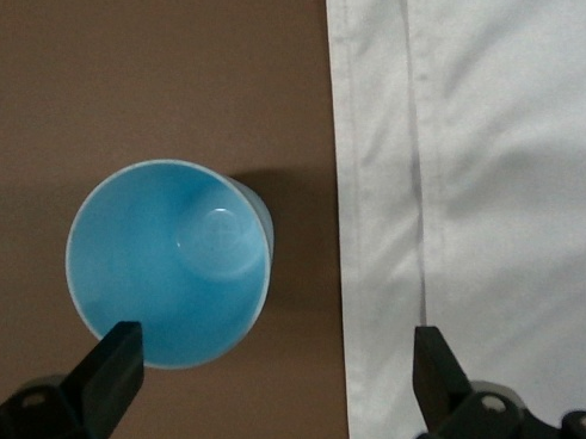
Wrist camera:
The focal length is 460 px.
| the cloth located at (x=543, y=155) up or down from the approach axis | Up. |
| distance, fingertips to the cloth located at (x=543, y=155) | 17 centimeters. |
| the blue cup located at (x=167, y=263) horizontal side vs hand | Left. |
